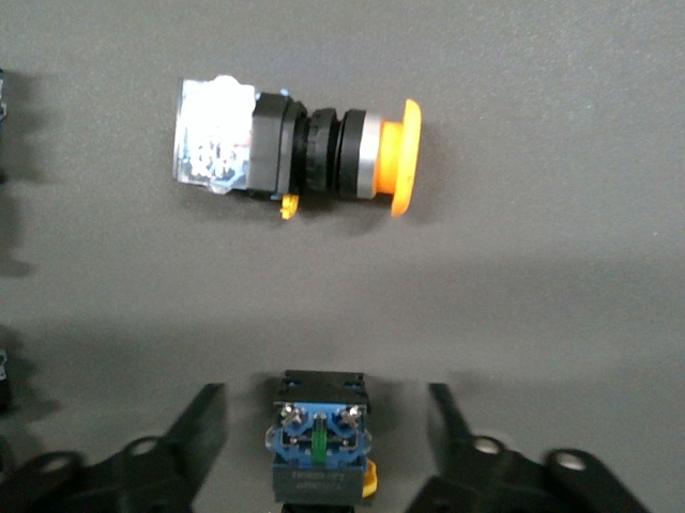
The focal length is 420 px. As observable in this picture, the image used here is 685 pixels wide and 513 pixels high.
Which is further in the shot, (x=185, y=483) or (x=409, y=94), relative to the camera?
(x=409, y=94)

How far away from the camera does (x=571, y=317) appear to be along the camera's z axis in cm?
16.6

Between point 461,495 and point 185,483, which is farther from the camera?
point 185,483

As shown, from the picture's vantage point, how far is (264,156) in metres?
0.13

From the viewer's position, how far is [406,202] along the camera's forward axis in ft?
0.44

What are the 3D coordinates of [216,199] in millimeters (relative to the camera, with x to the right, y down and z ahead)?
(-50, -23, 162)

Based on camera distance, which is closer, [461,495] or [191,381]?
[461,495]

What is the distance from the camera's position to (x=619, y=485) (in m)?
0.09

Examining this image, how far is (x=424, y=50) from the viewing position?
15.4 cm

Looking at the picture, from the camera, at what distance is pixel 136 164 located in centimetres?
16.0

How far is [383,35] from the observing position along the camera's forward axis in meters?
0.15

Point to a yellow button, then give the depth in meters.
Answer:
[319,438], 0.142 meters

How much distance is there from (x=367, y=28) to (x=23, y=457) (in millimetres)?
225

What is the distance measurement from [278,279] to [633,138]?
147 millimetres

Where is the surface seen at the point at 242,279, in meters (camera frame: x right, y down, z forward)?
(-0.041, 0.009, 0.165)

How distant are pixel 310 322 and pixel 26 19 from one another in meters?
0.16

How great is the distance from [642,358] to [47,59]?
0.860 feet

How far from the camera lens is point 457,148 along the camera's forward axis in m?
0.16
